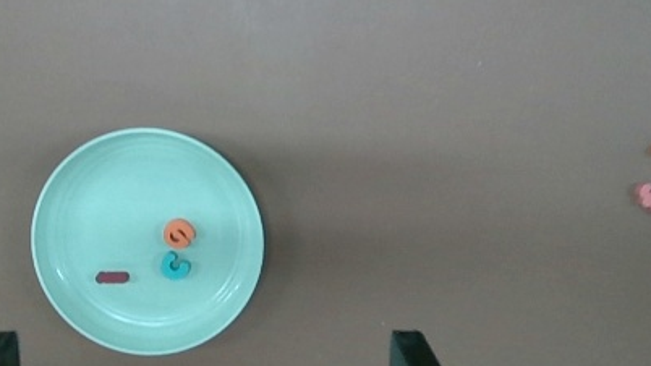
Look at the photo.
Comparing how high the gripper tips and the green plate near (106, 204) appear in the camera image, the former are lower.
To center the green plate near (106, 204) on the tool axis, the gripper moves 113 mm to the left and 57 mm down.
